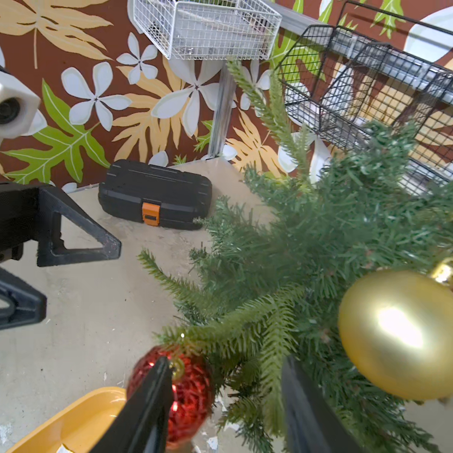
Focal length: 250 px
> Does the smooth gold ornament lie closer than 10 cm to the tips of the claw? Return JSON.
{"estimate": true}
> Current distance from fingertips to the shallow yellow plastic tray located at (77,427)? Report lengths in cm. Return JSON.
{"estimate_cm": 35.5}
